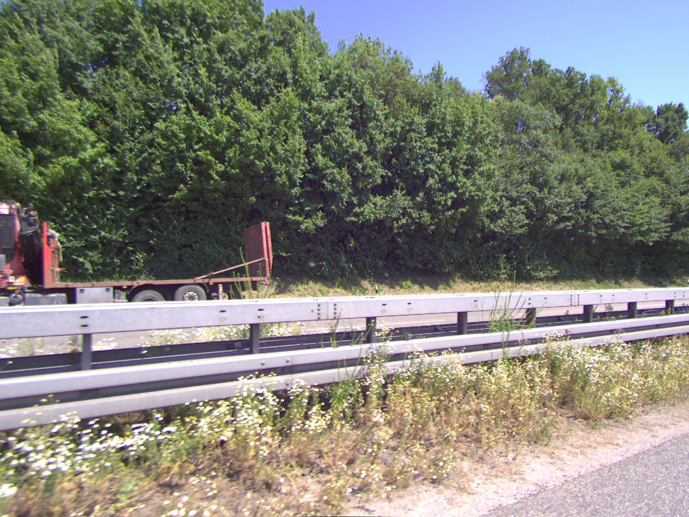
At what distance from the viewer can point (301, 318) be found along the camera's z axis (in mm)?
3935

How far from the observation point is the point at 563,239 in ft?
133

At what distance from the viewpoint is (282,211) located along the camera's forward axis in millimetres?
26320

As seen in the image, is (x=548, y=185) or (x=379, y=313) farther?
(x=548, y=185)

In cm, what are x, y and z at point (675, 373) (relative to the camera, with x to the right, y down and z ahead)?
(421, 141, 537)

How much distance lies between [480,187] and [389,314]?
28728mm

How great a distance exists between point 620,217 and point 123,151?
44.3 metres

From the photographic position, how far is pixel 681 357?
5.48 meters

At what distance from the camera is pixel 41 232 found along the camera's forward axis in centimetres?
1244

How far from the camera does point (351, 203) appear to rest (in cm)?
2847

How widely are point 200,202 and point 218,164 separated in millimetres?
2832

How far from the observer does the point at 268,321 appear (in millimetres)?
3738

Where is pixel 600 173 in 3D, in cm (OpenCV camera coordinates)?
(2399, -764, 3973)

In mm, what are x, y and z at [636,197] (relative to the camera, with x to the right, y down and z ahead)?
(29956, -5969, 43368)

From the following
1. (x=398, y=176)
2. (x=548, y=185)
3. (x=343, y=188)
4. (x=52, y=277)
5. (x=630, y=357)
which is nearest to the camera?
(x=630, y=357)

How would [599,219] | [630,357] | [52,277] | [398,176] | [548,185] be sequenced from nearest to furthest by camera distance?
[630,357], [52,277], [398,176], [548,185], [599,219]

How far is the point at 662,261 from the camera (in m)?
51.6

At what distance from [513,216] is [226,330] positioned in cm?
3406

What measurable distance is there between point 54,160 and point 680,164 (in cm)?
6203

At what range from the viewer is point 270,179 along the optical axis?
27647mm

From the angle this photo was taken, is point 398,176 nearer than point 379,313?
No

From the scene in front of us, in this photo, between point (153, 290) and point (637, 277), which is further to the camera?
point (637, 277)

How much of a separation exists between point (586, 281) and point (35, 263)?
44995 millimetres
